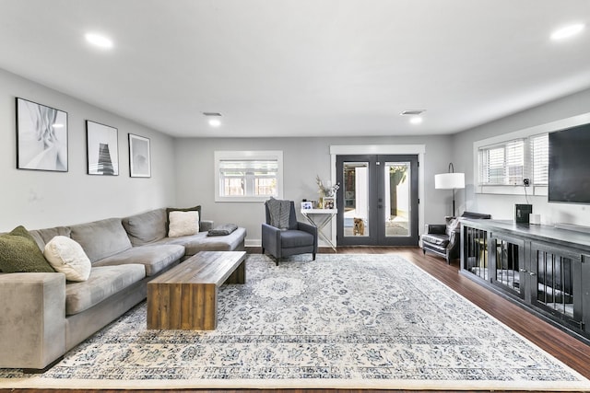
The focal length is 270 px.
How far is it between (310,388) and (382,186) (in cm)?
458

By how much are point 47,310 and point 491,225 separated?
14.2ft

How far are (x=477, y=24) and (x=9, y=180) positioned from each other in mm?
4013

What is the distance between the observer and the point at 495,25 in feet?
5.95

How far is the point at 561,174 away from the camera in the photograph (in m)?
3.01

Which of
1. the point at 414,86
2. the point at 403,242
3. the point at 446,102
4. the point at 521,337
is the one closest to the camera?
the point at 521,337

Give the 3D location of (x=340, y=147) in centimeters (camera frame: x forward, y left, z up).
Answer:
(562, -94, 101)

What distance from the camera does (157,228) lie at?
171 inches

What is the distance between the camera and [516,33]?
1906 millimetres

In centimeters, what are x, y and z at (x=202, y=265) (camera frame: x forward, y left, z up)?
(286, 98, -73)

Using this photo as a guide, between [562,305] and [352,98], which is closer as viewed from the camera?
[562,305]

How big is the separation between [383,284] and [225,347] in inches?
82.6

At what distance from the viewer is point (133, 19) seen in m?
1.72

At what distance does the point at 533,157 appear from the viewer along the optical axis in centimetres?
368

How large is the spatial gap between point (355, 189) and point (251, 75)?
3.70m

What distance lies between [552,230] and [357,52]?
2813 millimetres

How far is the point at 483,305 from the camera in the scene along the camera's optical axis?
9.33 feet

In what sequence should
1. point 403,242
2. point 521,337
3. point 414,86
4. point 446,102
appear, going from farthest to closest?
point 403,242 > point 446,102 > point 414,86 > point 521,337

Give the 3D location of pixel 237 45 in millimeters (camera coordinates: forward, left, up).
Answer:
(2047, 434, 1139)

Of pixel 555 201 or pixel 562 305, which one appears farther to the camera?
pixel 555 201

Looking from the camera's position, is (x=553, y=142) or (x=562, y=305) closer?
(x=562, y=305)

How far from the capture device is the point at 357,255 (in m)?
4.93

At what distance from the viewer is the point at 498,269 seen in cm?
320
